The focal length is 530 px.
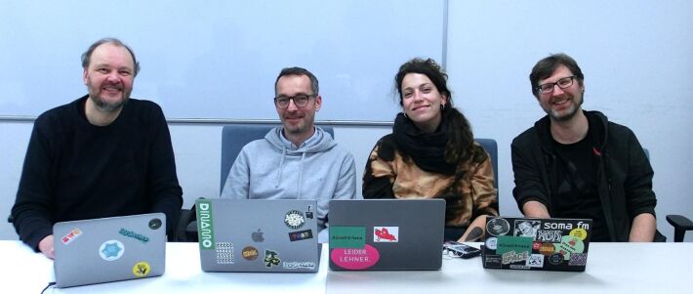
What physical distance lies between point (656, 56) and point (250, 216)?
2449 mm

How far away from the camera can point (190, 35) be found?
8.86ft

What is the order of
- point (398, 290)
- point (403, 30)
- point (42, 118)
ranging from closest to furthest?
point (398, 290) < point (42, 118) < point (403, 30)

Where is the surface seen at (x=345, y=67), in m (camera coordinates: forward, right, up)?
(2.73, -0.01, 0.41)

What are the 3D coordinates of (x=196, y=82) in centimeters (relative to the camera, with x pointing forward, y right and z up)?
(274, -78, 34)

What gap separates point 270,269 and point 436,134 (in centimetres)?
93

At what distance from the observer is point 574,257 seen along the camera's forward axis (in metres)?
1.32

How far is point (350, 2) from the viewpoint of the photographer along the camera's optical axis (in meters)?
2.67

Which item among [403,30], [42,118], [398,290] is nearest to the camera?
[398,290]

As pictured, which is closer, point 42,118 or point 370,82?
point 42,118

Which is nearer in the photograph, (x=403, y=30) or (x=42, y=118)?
(x=42, y=118)

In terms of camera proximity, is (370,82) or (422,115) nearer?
(422,115)

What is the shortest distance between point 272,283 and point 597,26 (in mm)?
2256

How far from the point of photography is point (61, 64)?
2.74 metres

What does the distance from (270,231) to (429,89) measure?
102 cm

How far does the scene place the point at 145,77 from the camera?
9.02 ft

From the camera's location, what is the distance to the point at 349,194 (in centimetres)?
207

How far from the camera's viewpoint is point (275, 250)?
1.29 meters

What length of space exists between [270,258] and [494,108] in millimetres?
1818

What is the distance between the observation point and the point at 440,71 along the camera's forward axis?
210 centimetres

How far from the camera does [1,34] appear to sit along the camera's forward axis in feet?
8.96

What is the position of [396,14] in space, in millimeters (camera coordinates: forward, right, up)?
(2664, 254, 671)

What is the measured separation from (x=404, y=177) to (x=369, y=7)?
1041mm
